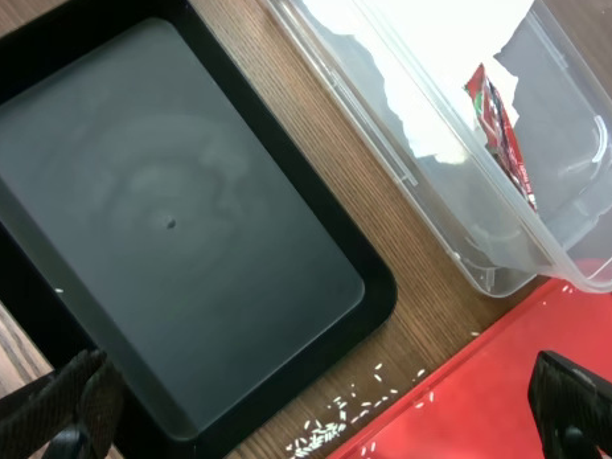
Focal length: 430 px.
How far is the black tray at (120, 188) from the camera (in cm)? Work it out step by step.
Physical size ~ 28.2 cm
Opposite edges: (6, 37), (281, 405)
Size in the image = sqrt((281 - 6)**2 + (405 - 37)**2) = 459 px
Depth = focal length * physical size / size in the image = 430 * 28.2 / 459 = 26.4 cm
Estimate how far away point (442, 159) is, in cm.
28.8
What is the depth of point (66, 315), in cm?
27.3
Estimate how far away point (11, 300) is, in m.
0.255
